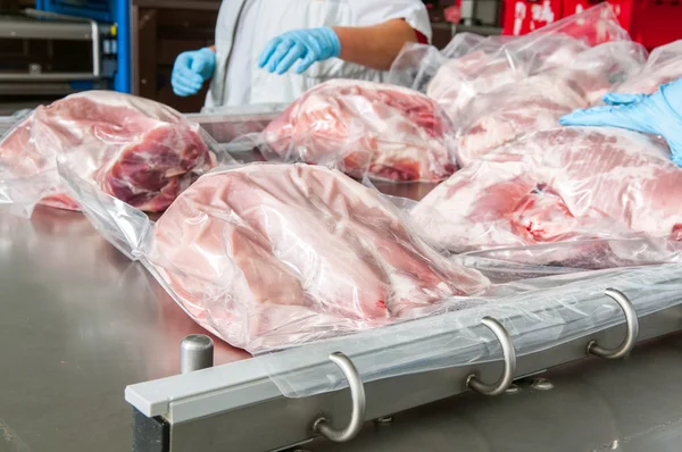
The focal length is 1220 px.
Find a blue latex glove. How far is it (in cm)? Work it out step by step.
Pixel: (299, 49)
Edge pixels: (258, 60), (338, 39)
Apparent span = √((338 - 258)² + (60 - 39)²) = 83 px
Real span ≈ 16.5 cm
Distance = focal length · real span / apparent span = 1220 · 16.5 / 83 = 242.5 cm
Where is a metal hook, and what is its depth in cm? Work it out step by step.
Pixel: (356, 403)
Edge pixels: (340, 442), (349, 358)
Apparent span = √((349 - 340)² + (442 - 358)²) = 84 px
Real span ≈ 7.5 cm
Distance = focal length · real span / apparent span = 1220 · 7.5 / 84 = 108.9 cm
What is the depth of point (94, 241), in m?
1.577
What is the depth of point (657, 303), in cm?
131.7
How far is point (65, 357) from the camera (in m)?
1.227
